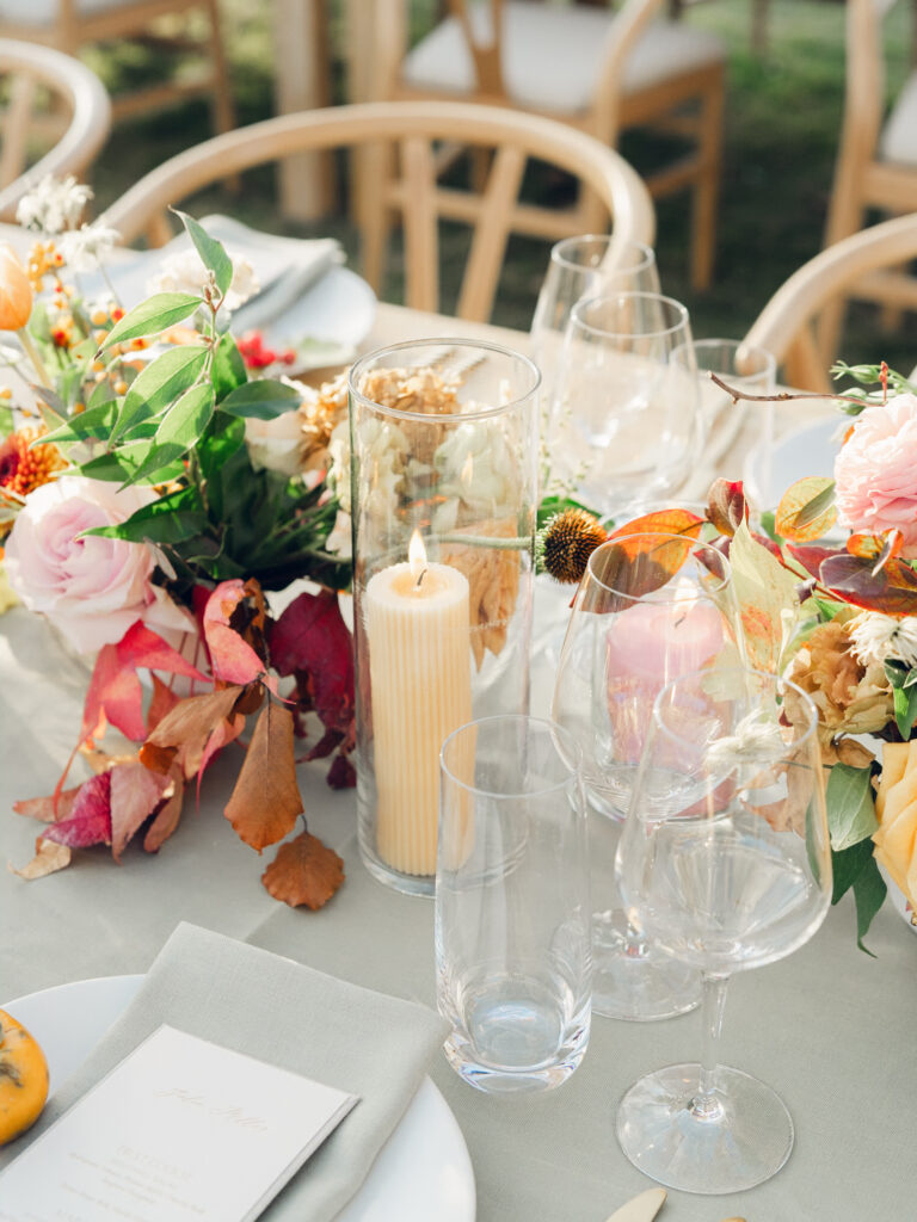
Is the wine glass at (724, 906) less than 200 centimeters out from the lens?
Yes.
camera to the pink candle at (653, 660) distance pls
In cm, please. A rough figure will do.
95 centimeters.
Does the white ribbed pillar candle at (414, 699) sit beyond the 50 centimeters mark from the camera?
Yes.
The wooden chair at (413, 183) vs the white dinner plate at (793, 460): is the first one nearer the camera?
No.
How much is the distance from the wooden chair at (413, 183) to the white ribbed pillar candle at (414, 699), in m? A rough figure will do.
0.98 meters.
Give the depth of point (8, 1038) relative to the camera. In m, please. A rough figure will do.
0.90 meters.
